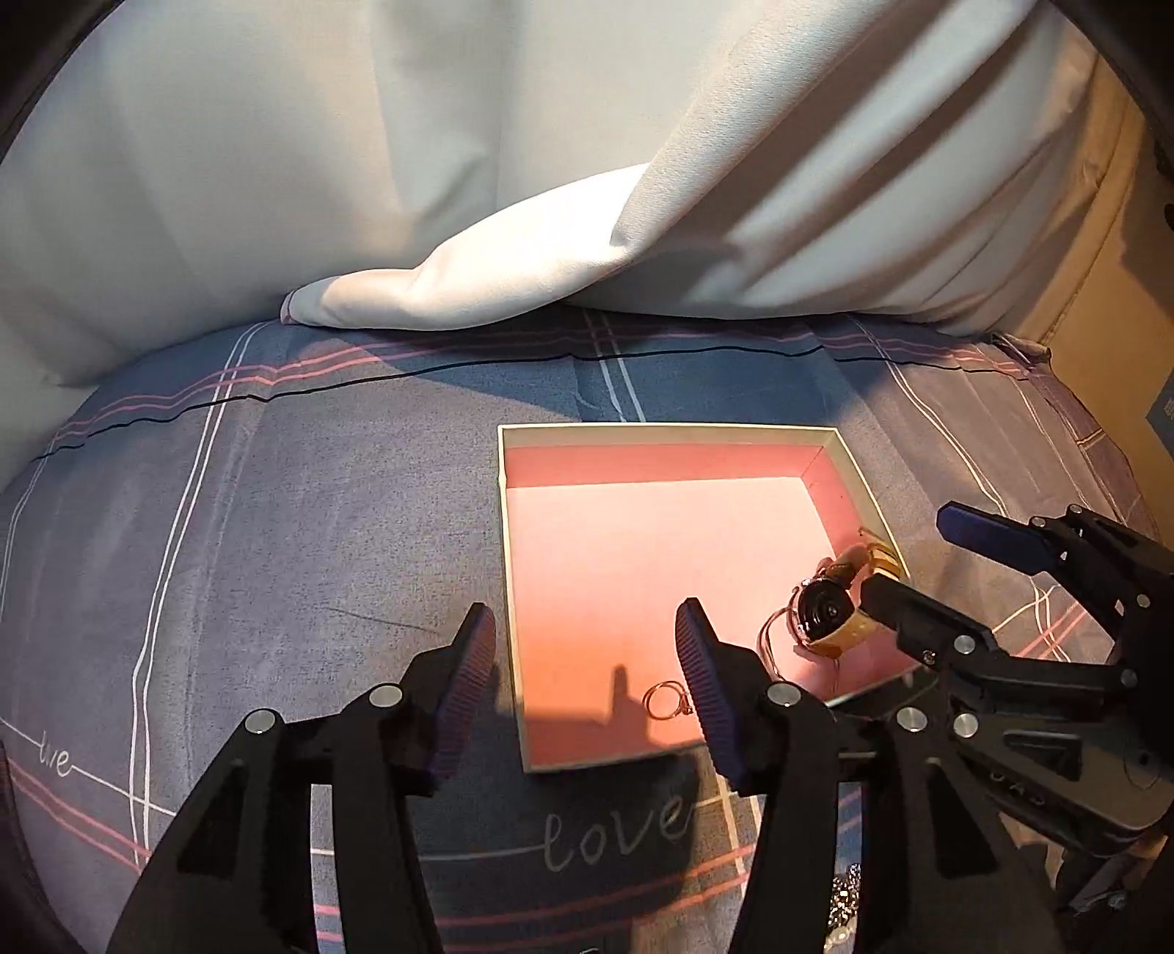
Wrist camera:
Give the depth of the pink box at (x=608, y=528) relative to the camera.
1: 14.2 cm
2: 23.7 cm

2

